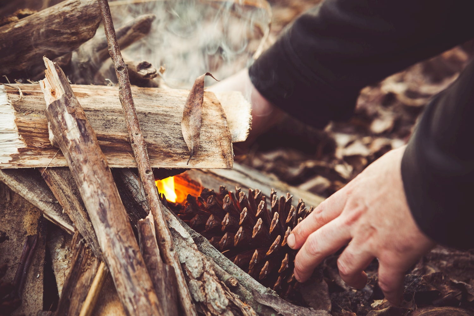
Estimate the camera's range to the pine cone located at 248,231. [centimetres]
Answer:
Approx. 37.9 cm
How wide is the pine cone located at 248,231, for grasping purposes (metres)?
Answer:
Approx. 0.101 m
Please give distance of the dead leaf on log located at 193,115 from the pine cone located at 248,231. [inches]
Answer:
Approx. 6.5 in
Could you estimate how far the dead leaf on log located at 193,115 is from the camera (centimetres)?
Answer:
Approx. 40.4 cm
